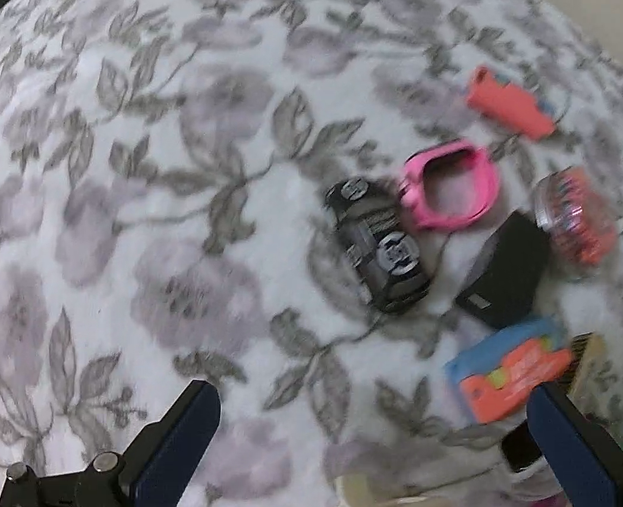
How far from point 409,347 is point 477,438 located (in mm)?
65

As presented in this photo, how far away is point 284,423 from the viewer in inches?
6.46

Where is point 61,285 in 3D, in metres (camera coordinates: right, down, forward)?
(-0.150, 0.015, 0.179)

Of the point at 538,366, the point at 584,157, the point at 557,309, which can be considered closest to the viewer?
the point at 538,366

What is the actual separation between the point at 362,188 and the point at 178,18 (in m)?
0.228

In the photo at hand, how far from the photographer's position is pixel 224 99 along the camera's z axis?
220 mm

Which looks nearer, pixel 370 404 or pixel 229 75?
pixel 370 404

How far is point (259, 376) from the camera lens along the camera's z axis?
17.1 cm

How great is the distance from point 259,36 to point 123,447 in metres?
0.282

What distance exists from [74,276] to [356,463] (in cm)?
18.6

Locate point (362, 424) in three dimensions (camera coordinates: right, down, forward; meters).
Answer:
(0.023, 0.084, 0.165)

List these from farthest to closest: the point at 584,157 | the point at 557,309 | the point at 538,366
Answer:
the point at 584,157, the point at 557,309, the point at 538,366

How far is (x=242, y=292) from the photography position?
0.183 metres

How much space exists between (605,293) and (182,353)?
270 millimetres

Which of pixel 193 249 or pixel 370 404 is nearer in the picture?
pixel 370 404

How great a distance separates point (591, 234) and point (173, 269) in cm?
23.3

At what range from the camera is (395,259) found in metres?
0.164

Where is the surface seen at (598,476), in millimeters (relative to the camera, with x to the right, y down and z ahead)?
(61, 49, 50)

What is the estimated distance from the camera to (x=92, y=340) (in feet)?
0.562

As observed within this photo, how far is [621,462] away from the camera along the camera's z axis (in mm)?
48

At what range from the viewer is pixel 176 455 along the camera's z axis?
8.0 centimetres

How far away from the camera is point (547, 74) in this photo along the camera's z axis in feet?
0.827

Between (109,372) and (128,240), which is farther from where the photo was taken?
(128,240)
